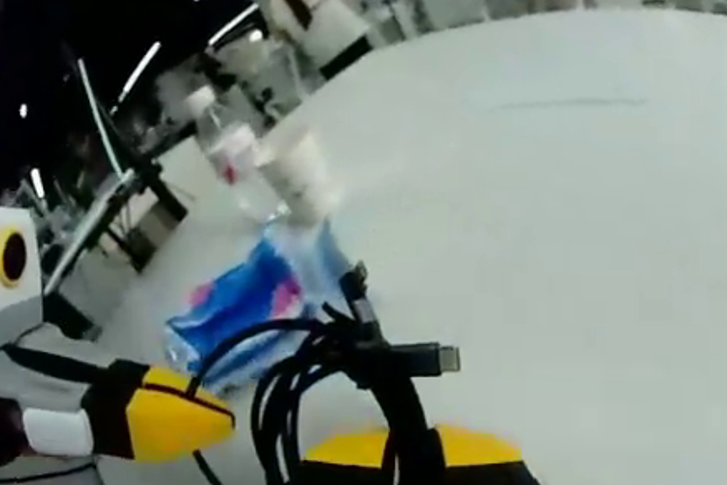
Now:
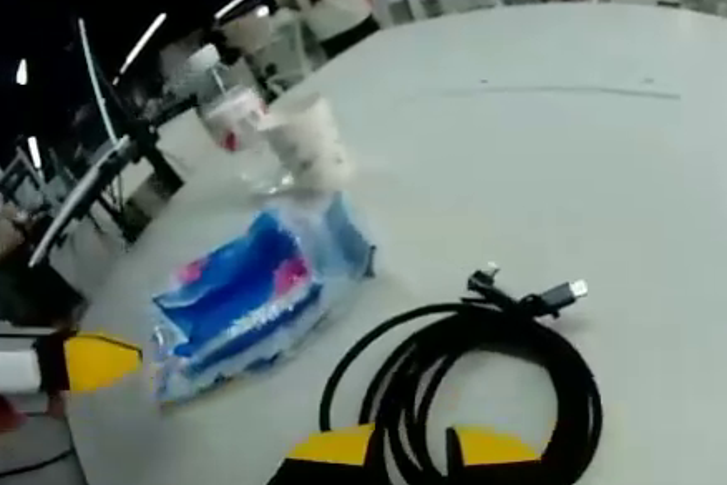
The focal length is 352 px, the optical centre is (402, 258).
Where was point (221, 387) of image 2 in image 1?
[231, 396]
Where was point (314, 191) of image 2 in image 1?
[307, 218]
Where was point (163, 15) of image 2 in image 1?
[157, 44]
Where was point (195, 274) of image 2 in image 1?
[203, 298]
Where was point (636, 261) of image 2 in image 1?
[594, 265]
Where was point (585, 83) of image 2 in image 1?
[557, 97]
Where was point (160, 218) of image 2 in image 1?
[166, 246]
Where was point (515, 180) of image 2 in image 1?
[485, 197]
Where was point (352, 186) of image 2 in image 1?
[344, 209]
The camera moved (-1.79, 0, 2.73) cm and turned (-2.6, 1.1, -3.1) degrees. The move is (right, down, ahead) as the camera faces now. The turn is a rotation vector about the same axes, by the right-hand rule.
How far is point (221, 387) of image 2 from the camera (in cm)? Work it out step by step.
In image 1: (231, 396)
Lens distortion: too large to triangulate
Estimated depth: about 20.2 cm
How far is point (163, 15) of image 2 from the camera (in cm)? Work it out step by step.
In image 1: (157, 44)
Lens distortion: too large to triangulate
Estimated depth: about 306.1 cm
